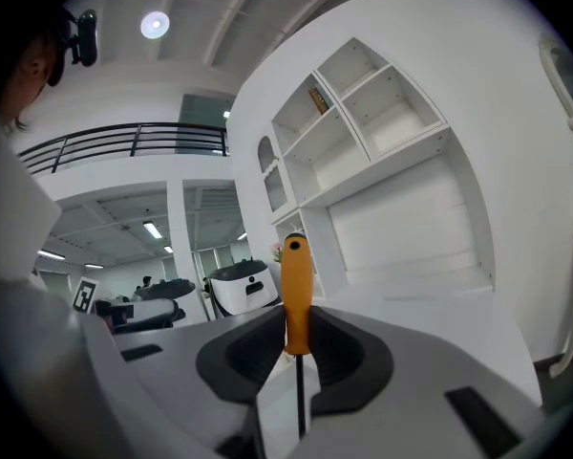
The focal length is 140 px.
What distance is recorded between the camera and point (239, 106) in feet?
6.044

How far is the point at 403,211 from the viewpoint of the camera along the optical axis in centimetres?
55.2

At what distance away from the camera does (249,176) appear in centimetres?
171.2

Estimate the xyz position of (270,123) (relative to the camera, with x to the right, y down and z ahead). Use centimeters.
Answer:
(-11.3, -70.6, 84.8)

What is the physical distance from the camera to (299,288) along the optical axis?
103 mm

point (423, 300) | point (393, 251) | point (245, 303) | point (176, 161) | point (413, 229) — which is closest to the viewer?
point (423, 300)

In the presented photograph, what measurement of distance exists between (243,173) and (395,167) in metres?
1.823

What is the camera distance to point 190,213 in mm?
2987

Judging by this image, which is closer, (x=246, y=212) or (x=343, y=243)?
(x=343, y=243)

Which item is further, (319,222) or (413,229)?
(319,222)

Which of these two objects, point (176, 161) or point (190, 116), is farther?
point (190, 116)

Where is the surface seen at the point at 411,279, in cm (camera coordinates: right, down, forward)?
(58.9, 23.6, 52.2)

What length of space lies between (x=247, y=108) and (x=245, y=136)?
0.410 meters

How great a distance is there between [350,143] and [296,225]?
0.571 metres

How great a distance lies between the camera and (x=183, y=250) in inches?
61.98

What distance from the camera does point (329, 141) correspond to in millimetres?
726

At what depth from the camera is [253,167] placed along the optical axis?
1.600m

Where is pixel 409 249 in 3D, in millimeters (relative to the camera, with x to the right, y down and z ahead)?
(575, 89, 542)

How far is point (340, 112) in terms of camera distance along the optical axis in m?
0.487

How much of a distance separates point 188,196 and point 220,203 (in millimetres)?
758

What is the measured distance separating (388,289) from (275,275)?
1179 mm

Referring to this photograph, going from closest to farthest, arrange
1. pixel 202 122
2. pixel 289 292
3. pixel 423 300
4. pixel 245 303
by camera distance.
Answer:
pixel 289 292, pixel 423 300, pixel 245 303, pixel 202 122

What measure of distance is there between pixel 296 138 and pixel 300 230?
681 mm
